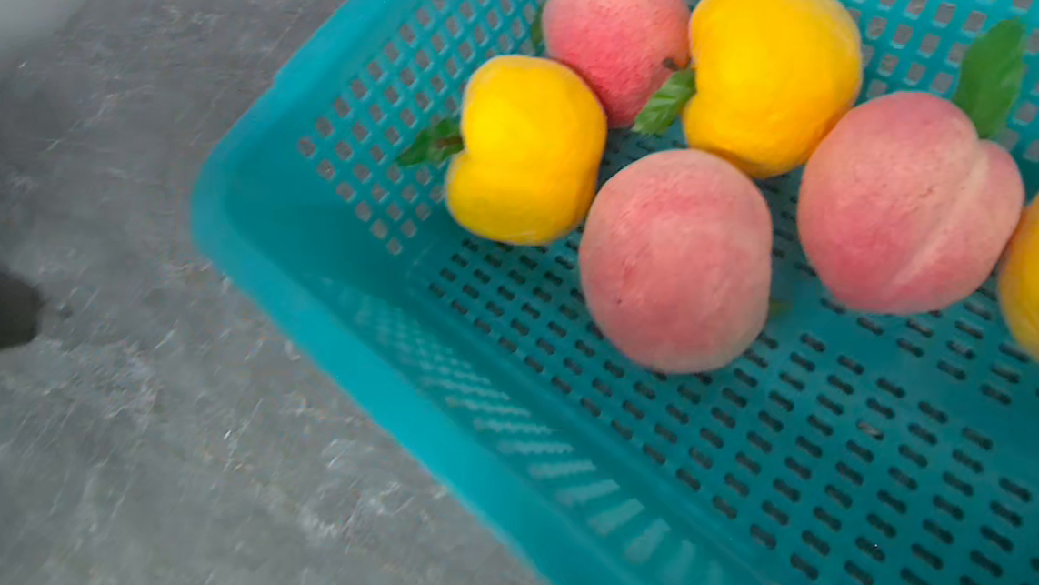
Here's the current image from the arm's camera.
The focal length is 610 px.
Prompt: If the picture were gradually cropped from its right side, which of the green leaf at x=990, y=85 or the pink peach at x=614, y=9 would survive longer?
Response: The pink peach

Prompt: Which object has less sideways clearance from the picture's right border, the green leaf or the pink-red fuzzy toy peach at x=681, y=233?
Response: The green leaf

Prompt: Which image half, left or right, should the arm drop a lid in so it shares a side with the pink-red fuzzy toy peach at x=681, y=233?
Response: Right

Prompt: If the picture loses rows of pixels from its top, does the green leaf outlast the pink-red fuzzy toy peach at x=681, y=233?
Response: No

